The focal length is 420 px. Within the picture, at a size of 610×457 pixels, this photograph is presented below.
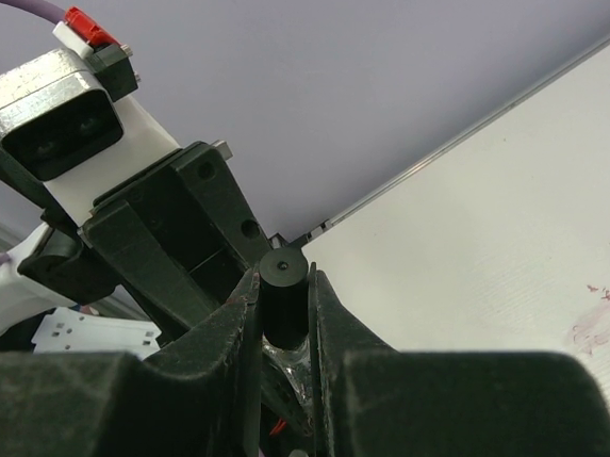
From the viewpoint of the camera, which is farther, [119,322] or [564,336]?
[119,322]

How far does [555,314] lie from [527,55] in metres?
0.43

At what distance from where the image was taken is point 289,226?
0.75 metres

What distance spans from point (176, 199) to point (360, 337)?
12.2 centimetres

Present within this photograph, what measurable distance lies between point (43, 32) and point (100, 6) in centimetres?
7.4

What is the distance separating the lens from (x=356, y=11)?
21.63 inches

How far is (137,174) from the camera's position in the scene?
0.588 feet

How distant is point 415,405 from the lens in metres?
0.03

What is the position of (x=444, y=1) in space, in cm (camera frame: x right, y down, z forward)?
(19.3, -31.3, 56.8)

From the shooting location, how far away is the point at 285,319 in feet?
0.41

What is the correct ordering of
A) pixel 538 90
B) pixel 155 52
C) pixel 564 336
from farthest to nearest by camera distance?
1. pixel 538 90
2. pixel 155 52
3. pixel 564 336

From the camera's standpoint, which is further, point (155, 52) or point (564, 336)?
point (155, 52)

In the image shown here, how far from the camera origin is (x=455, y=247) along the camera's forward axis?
0.53 metres

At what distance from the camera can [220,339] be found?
87 mm

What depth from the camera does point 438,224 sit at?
22.46 inches

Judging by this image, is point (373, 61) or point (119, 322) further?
point (373, 61)

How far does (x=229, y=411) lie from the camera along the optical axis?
0.228ft

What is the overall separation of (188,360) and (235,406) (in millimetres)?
12

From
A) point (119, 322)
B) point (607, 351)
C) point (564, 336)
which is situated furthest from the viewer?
point (119, 322)

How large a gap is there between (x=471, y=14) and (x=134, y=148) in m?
0.58

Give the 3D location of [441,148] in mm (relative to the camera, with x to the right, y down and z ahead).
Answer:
(219, -128, 667)

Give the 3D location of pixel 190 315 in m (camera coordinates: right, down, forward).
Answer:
(-0.047, 0.035, 0.170)

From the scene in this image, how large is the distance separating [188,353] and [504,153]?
0.60 metres
